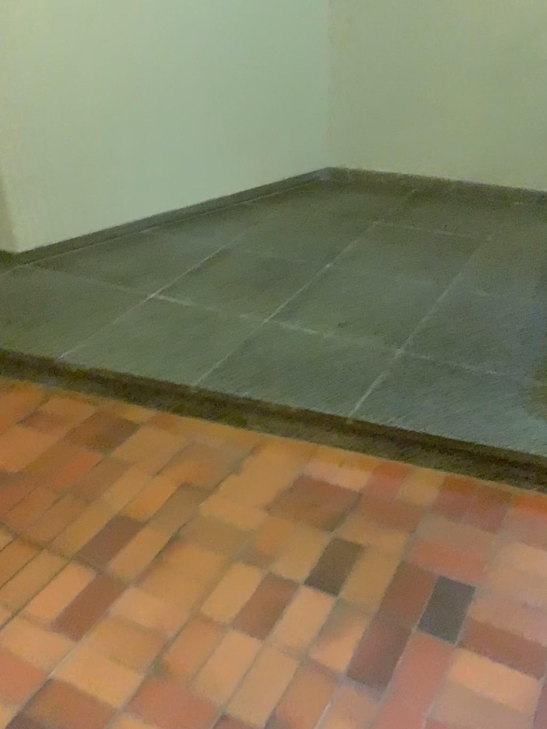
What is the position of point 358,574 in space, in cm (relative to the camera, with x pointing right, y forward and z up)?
(22, 199, -56)

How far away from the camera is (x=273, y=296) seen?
3.08m

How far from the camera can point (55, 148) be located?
3.34m

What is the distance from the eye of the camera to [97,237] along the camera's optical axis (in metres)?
3.65

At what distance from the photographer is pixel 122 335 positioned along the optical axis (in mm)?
2829

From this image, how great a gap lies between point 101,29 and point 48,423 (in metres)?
1.78

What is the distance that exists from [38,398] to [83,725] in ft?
4.50

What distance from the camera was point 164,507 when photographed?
2248 mm

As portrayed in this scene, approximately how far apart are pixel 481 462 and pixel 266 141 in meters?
2.46

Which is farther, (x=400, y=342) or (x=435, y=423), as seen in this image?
(x=400, y=342)

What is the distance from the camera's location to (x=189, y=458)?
2.45 m

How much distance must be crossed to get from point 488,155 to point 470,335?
1.59 metres

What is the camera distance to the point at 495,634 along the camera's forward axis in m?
1.82

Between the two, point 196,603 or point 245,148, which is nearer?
point 196,603

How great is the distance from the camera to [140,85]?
11.4ft

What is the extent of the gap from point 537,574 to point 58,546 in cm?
131

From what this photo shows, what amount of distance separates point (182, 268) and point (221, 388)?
3.26 ft

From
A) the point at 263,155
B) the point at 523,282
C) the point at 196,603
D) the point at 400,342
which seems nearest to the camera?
the point at 196,603

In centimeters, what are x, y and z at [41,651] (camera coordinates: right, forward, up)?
(-56, 181, -70)

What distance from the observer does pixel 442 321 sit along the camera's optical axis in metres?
2.87

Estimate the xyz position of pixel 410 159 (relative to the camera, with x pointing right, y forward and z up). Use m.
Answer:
(0.76, 4.16, 1.13)

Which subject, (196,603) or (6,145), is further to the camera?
(6,145)

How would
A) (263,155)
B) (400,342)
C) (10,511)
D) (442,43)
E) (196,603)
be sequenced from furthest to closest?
(263,155)
(442,43)
(400,342)
(10,511)
(196,603)
